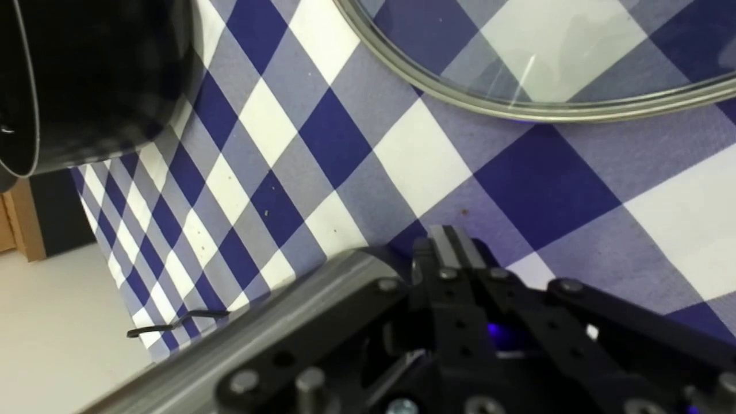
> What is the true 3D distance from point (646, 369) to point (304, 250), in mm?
229 millimetres or so.
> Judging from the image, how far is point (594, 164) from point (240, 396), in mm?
Roughly 154 millimetres.
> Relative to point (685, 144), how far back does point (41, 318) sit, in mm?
685 millimetres farther.
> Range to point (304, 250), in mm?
It's 303 millimetres away.
